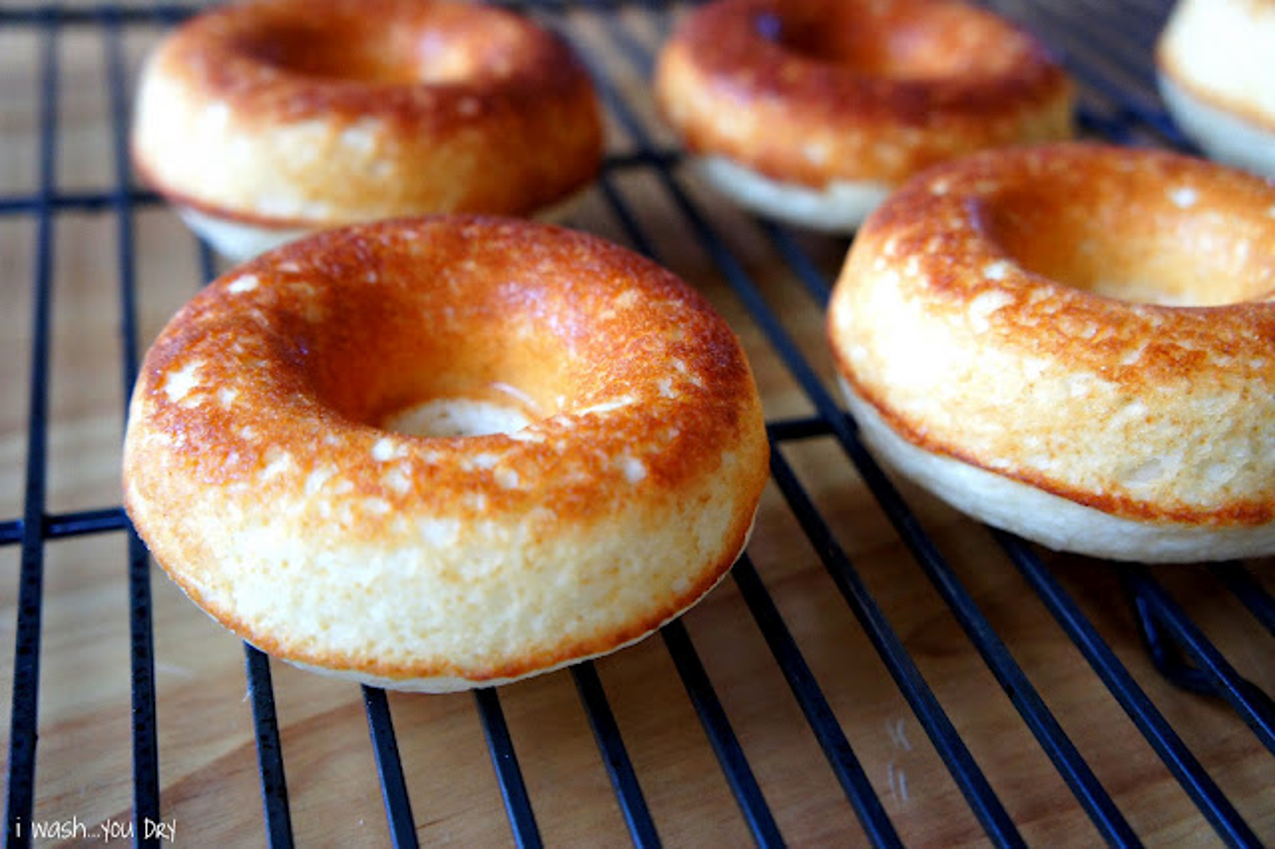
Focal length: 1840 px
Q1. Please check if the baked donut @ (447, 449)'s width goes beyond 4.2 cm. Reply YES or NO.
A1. YES

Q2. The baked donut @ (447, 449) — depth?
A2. about 22.6 cm

